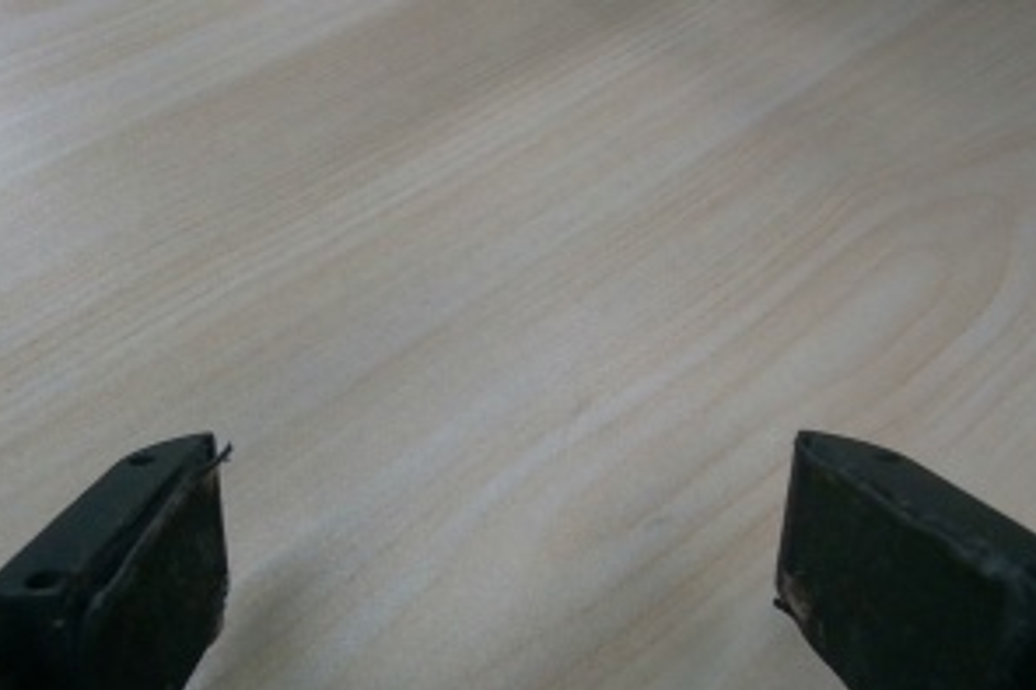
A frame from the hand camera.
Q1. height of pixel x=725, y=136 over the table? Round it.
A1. Its height is 0 centimetres.

